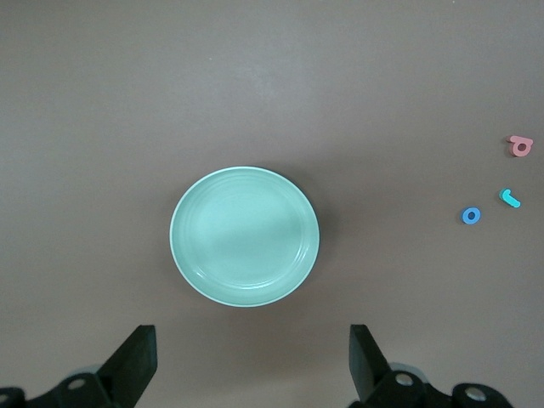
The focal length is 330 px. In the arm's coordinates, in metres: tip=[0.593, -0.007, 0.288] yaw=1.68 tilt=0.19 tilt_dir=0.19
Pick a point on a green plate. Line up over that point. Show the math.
Green plate: pixel (244, 229)
Spot straight below the gripper: (263, 194)
Gap right in the image: about -0.028 m
Gap up in the image: about -0.049 m
Image right, in the arm's axes = (cos(yaw), sin(yaw)) = (cos(1.68), sin(1.68)) = (-0.109, 0.994)
Image up, in the arm's axes = (-sin(yaw), cos(yaw)) = (-0.994, -0.109)
Move = gap right * image right + gap up * image up = -0.028 * (-0.109, 0.994) + (-0.049) * (-0.994, -0.109) = (0.052, -0.022) m
New position = tip + move = (0.593, -0.007) + (0.052, -0.022) = (0.645, -0.029) m
Distance to move = sqrt(0.052^2 + (-0.022)^2) = 0.056 m
Lined up before moving (within 0.02 m)? 0.056 >= 0.02, so no
